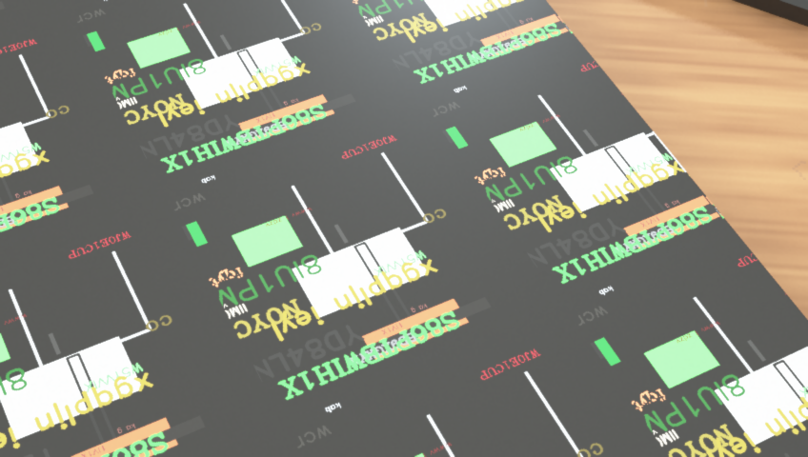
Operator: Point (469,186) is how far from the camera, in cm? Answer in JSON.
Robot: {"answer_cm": 28.6}
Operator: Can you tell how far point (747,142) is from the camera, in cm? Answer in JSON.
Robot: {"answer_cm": 31.5}
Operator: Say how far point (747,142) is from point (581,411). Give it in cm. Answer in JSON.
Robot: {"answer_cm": 9.7}
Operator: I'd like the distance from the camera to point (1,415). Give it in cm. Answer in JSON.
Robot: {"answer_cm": 24.8}
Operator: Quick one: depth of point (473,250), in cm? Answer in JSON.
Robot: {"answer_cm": 27.5}
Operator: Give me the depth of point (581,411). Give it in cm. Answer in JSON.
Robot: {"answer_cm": 25.3}
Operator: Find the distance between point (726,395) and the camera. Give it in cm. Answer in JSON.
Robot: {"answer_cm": 25.7}
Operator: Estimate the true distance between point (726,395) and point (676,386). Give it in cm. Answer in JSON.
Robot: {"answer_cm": 1.0}
